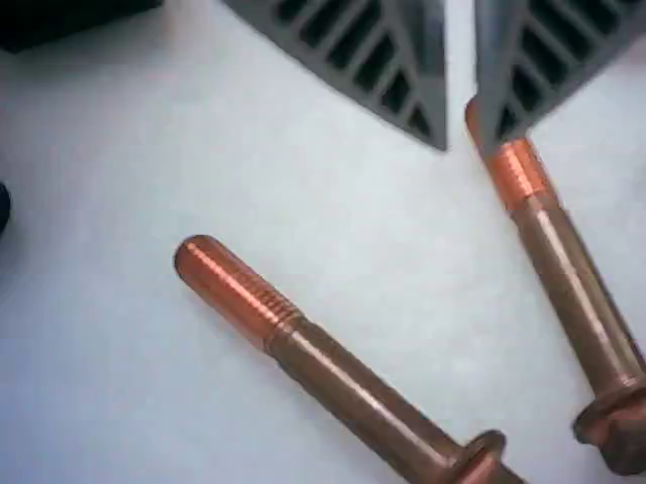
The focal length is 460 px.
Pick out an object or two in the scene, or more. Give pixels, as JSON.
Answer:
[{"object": "bolt", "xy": [570, 292]}]

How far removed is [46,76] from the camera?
166mm

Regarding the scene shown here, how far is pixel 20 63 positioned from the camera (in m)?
0.165
